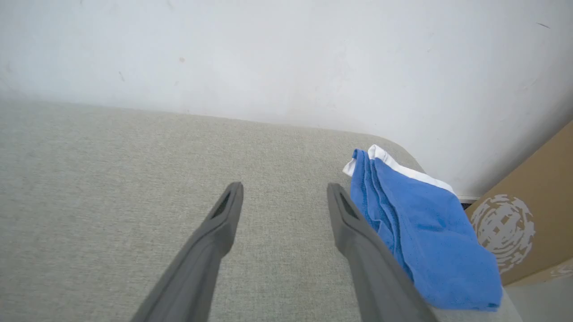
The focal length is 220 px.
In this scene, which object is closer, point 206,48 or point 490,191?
point 206,48

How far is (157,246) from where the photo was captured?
18.6 centimetres

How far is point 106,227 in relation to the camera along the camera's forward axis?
0.189m

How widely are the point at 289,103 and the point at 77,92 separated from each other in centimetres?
45.1

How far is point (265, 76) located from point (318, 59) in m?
0.108

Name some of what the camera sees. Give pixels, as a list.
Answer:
- brown cardboard box (537,214)

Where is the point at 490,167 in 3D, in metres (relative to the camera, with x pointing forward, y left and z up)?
(0.660, -0.643, -0.021)

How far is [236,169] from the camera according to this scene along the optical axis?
0.893 ft

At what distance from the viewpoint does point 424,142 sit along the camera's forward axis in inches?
23.03

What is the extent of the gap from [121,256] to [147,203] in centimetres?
5.3

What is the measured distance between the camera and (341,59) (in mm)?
427

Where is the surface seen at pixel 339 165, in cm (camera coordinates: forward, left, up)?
(32.2, -8.0, -0.7)

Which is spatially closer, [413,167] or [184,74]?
[413,167]

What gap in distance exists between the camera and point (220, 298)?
16.8 centimetres

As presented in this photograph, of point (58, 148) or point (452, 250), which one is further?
point (58, 148)

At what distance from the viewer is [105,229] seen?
0.188 m

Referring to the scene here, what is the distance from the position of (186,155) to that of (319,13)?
32.0cm

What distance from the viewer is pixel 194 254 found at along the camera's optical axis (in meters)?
0.069
